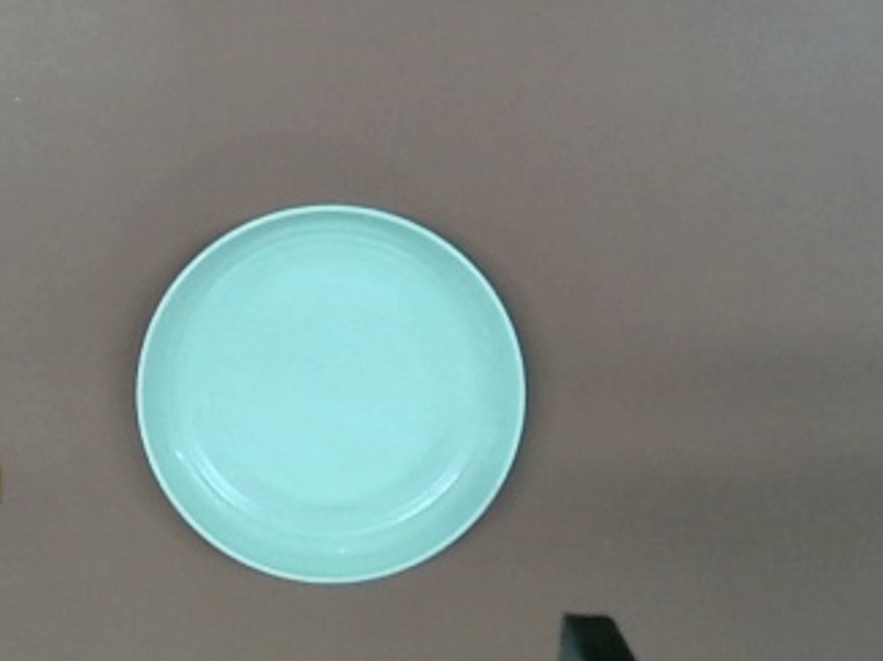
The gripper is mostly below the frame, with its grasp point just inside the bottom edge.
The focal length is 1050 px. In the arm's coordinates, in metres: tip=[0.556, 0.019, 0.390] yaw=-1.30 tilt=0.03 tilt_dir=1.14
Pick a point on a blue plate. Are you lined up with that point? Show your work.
Blue plate: at (331, 388)
Where the gripper would land: (320, 300)
Gap right in the picture ≈ 0.004 m
Gap up in the picture ≈ -0.048 m
Picture right, in the arm's axes = (cos(yaw), sin(yaw)) = (cos(-1.30), sin(-1.30)) = (0.267, -0.964)
Picture up, in the arm's axes = (-sin(yaw), cos(yaw)) = (0.964, 0.267)
Move = gap right × picture right + gap up × picture up = 0.004 × (0.267, -0.964) + (-0.048) × (0.964, 0.267) = (-0.045, -0.017) m
Target = tip + move = (0.556, 0.019) + (-0.045, -0.017) = (0.511, 0.002) m
Length of the move = √((-0.045)² + (-0.017)²) = 0.048 m
Lined up (within 0.02 m)? 0.048 ≥ 0.02, so no
